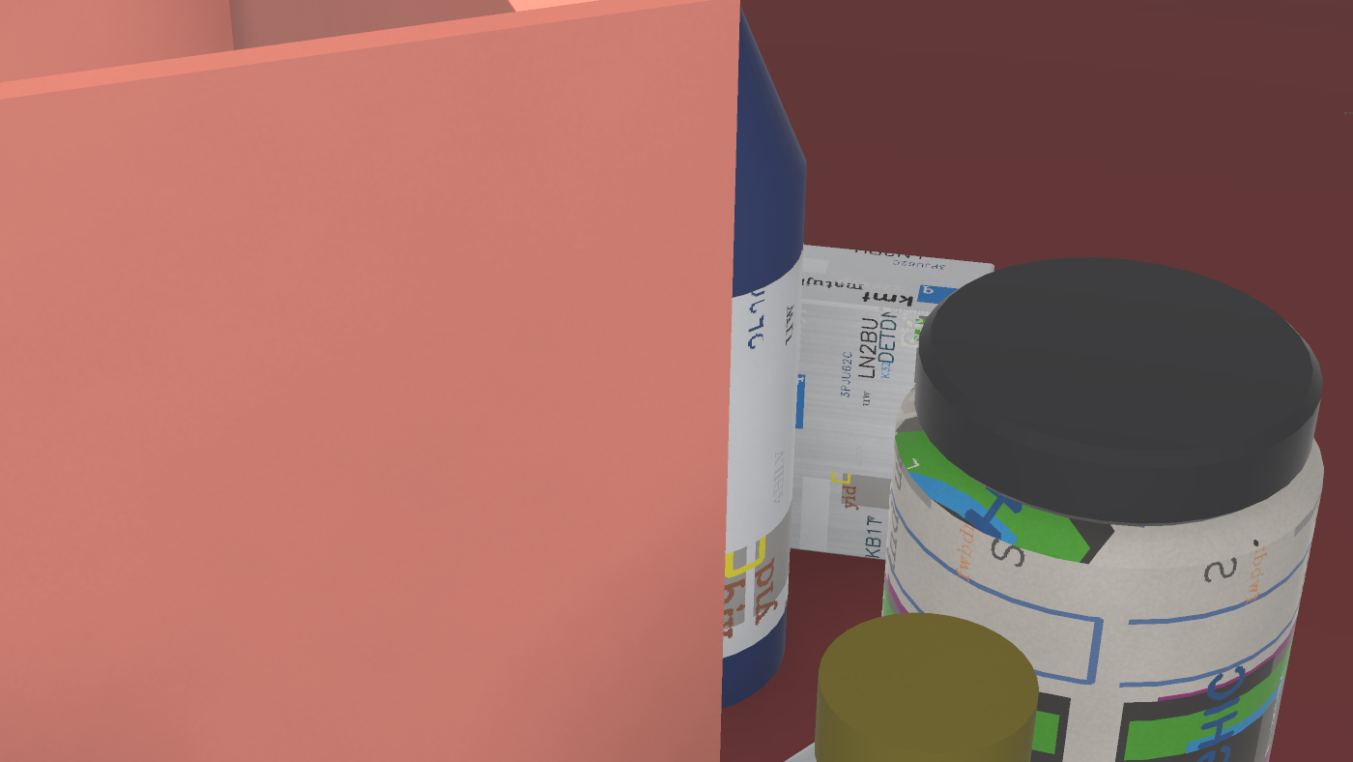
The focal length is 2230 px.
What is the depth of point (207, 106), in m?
0.28
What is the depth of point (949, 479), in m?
0.39
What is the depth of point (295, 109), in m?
0.28
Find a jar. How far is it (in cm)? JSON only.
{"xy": [1114, 499], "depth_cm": 36.6}
